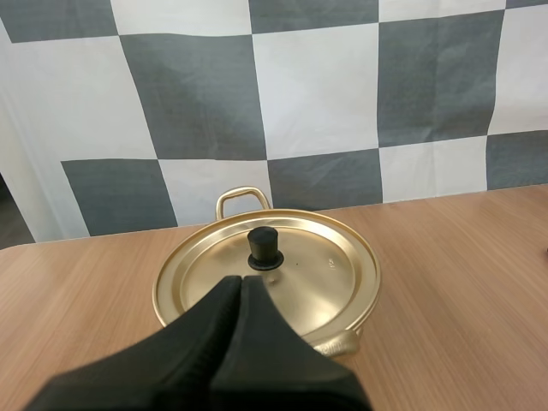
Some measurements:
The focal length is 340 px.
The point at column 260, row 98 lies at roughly 443 millimetres from the camera.
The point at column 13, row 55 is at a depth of 431 millimetres.
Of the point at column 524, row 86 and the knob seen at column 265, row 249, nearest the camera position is the knob seen at column 265, row 249.
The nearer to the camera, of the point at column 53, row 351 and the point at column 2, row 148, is the point at column 53, row 351.
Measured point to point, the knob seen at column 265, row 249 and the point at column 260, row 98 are 260 millimetres apart.
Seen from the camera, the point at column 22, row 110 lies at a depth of 454 millimetres.
